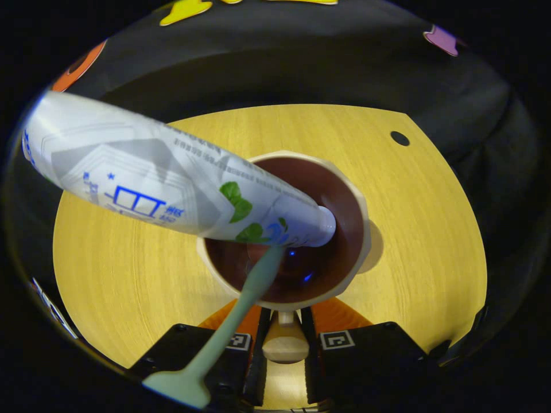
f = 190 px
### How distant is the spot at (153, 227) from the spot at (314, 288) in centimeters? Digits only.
27.8

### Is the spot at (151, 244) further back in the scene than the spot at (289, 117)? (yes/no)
no

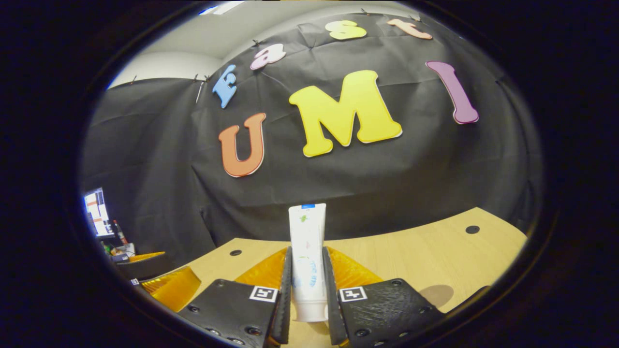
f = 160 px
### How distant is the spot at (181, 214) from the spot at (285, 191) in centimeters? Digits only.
72.9

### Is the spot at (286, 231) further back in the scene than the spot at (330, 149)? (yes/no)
yes

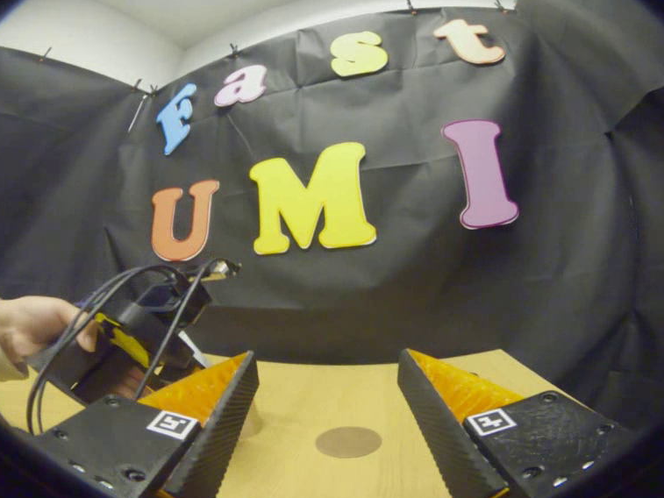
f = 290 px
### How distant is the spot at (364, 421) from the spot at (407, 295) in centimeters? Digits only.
33.3

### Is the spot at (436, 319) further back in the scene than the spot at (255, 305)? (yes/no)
no

